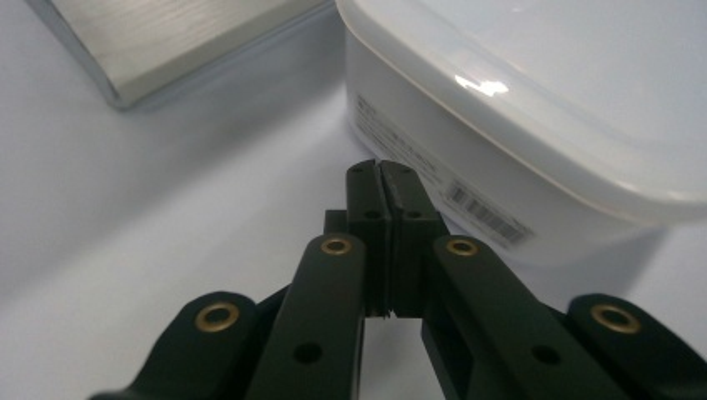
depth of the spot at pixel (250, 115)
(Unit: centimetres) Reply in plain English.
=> It's 15.2cm away.
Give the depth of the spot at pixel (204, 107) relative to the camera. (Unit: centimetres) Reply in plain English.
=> It's 15.3cm away.
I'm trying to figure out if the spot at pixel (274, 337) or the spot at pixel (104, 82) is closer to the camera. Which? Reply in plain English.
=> Closer: the spot at pixel (274, 337)
